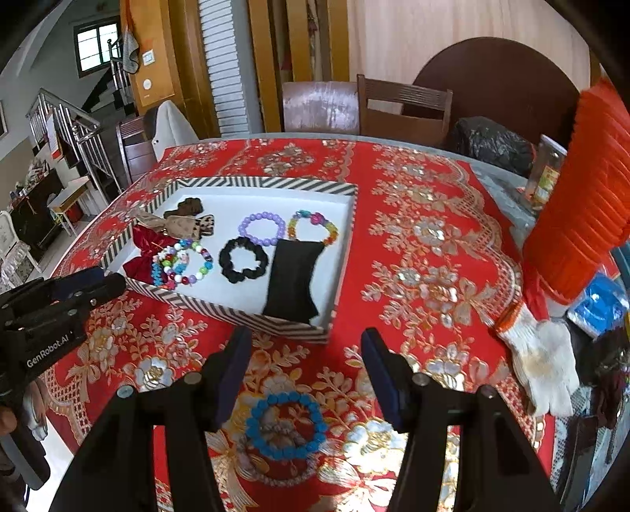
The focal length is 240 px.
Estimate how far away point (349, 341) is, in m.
0.211
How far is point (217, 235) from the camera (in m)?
0.320
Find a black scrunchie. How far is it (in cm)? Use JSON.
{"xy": [226, 264], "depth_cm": 26.9}
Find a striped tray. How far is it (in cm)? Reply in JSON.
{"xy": [272, 326], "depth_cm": 19.9}
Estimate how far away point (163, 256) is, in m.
0.277
